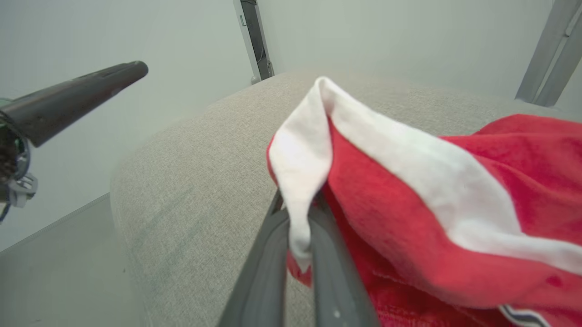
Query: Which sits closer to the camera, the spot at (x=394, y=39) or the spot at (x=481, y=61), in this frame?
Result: The spot at (x=481, y=61).
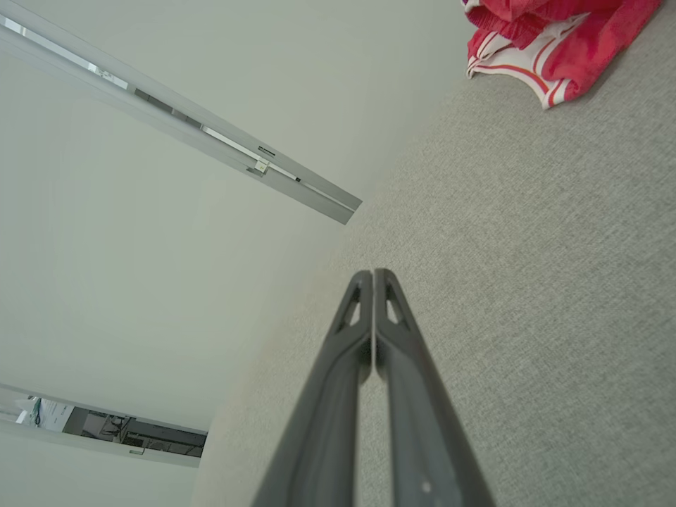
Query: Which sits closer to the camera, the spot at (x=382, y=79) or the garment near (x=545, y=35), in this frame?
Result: The garment near (x=545, y=35).
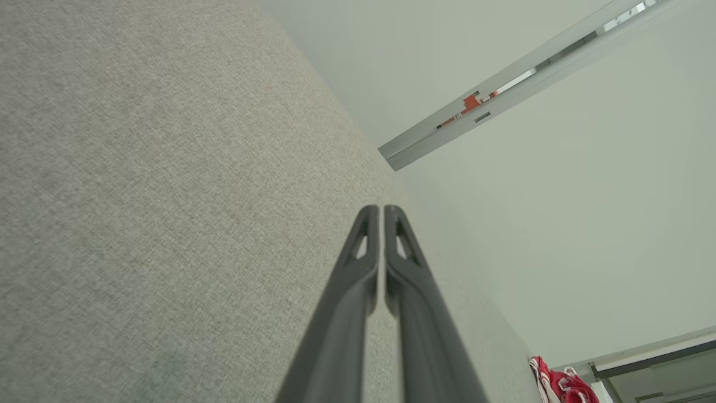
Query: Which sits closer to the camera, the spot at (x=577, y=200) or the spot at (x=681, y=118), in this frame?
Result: The spot at (x=681, y=118).
